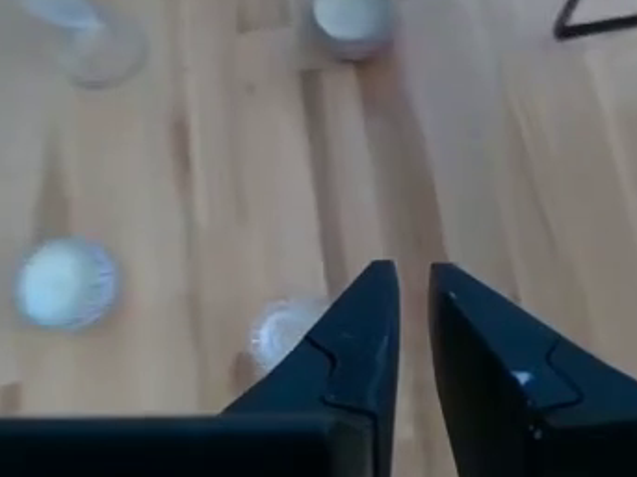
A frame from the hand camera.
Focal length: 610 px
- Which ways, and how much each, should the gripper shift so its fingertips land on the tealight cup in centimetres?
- 2.1 cm to the left / 1.3 cm up / 36.6 cm forward
